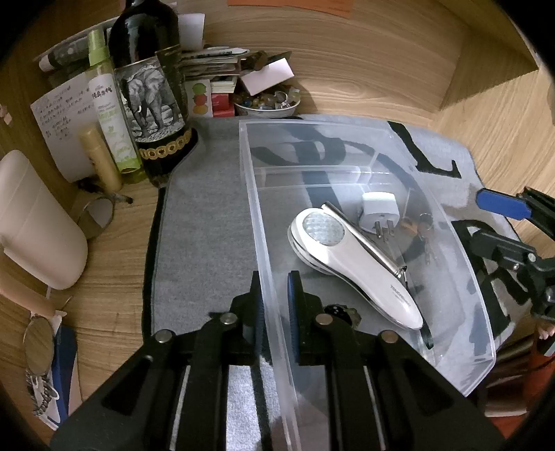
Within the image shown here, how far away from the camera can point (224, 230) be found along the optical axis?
19.8 cm

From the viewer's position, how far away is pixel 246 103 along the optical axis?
26.7cm

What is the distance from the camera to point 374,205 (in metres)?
0.19

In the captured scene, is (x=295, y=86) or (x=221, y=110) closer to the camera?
(x=221, y=110)

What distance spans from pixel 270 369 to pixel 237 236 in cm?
12.0

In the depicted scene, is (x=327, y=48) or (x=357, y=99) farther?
(x=357, y=99)

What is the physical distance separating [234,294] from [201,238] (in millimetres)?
62

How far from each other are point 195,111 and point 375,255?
0.27m

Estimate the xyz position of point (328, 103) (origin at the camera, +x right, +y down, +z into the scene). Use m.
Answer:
(0.101, -0.244, 0.373)

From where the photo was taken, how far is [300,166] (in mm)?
229

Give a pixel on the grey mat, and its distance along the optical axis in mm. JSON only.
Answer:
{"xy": [205, 222], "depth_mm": 200}

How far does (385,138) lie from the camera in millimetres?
200

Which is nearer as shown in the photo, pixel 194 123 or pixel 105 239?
pixel 105 239

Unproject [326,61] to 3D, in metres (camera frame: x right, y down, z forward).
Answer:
(0.087, -0.296, 0.297)

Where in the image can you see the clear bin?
(364, 128)

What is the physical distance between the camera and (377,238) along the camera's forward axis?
0.656ft

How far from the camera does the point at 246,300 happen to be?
0.300ft

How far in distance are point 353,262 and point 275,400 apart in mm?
122

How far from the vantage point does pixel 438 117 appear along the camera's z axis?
394mm
